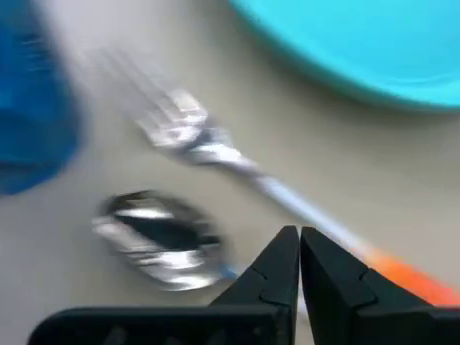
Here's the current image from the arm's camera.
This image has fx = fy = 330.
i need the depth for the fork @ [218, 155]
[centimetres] 14.9
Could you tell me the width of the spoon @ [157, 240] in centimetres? 3.3
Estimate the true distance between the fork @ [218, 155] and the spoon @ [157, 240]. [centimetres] 4.6
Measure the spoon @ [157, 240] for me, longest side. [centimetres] 5.7
